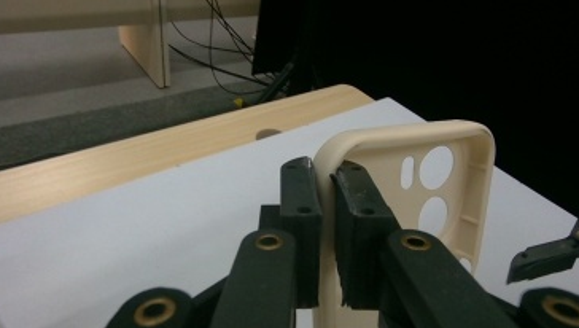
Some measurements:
Query: depth check: point (x=237, y=88) beyond point (x=498, y=231)? Answer yes or no.
Result: yes
Query: Tell me the distance from the camera to point (x=384, y=236). Use a full sentence.
Result: The distance from the camera to point (x=384, y=236) is 3.1 inches.
Query: Compute the depth of point (x=83, y=42) in camera coordinates. Use a full sentence.
Result: The camera is separated from point (x=83, y=42) by 78.1 inches.
Query: If I drew a straight line from point (x=237, y=88) to point (x=384, y=236), how long would it be? Use a full sentence.
Result: Measured point to point, point (x=237, y=88) and point (x=384, y=236) are 73.0 inches apart.
Query: Estimate the distance from the camera to point (x=248, y=214). Use a full sentence.
Result: The estimated depth of point (x=248, y=214) from the camera is 14.3 inches.
Query: How far is point (x=54, y=311) from me, looking through this camera? Use a full sentence.
Result: From where the picture was taken, point (x=54, y=311) is about 10.2 inches away.
Query: What is the distance between the camera and point (x=172, y=155)? Use a full sentence.
Result: The distance between the lens and point (x=172, y=155) is 17.4 inches.
Query: Distance between point (x=172, y=155) and point (x=54, y=311) please
Use a full sentence.
Result: The estimated distance from point (x=54, y=311) to point (x=172, y=155) is 8.8 inches.
